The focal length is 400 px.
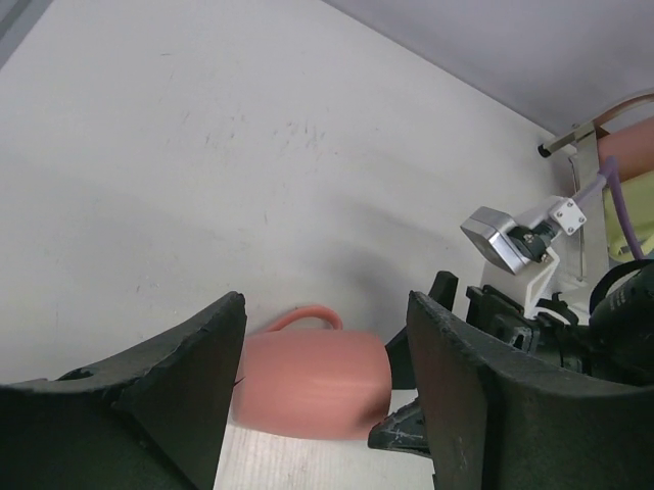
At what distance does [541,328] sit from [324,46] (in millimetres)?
418

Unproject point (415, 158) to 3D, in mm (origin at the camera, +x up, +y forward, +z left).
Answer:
(114, 506, -111)

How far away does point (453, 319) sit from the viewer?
0.111 meters

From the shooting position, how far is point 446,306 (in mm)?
321

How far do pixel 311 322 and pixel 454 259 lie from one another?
8.02 inches

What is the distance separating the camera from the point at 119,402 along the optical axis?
0.060 metres

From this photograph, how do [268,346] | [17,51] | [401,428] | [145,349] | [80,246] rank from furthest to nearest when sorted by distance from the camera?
1. [17,51]
2. [80,246]
3. [268,346]
4. [401,428]
5. [145,349]

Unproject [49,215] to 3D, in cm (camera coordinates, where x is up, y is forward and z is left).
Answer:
(2.5, 30.3, 21.3)

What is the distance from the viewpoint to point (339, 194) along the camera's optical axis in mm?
433

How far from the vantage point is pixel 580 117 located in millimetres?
681

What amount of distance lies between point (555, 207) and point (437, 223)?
0.230m

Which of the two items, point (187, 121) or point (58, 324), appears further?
point (187, 121)

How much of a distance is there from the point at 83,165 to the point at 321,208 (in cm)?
21.6

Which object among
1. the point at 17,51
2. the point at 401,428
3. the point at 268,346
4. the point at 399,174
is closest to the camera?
the point at 401,428

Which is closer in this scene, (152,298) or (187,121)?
(152,298)

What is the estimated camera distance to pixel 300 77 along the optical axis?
18.52 inches

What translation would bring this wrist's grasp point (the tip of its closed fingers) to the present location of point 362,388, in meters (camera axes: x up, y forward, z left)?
(-0.077, 0.123, -0.024)

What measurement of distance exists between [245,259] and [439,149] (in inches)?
12.51

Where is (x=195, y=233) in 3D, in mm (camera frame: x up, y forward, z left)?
(14, 348, 115)

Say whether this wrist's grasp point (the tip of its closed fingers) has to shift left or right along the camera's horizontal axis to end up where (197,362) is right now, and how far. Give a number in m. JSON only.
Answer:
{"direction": "left", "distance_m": 0.031}

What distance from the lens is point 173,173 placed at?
14.12 inches

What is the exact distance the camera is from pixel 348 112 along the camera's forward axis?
0.484 metres

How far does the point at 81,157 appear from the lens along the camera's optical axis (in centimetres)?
32.9

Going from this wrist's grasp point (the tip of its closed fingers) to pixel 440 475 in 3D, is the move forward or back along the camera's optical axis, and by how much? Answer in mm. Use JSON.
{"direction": "back", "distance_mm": 45}

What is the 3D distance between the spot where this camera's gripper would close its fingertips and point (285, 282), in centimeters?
22.3

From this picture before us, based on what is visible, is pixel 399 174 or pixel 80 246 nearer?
pixel 80 246

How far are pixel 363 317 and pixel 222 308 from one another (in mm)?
284
